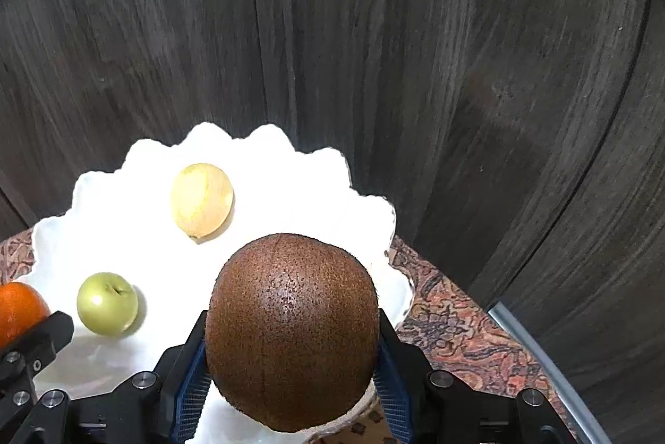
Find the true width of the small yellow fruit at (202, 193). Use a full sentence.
From the image, the width of the small yellow fruit at (202, 193) is estimated at 2 inches.
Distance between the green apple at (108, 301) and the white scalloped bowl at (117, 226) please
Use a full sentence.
A straight line from the green apple at (108, 301) to the white scalloped bowl at (117, 226) would be 3 inches long.
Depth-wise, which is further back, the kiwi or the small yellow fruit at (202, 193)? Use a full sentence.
Comparing the kiwi with the small yellow fruit at (202, 193), the object at greater depth is the small yellow fruit.
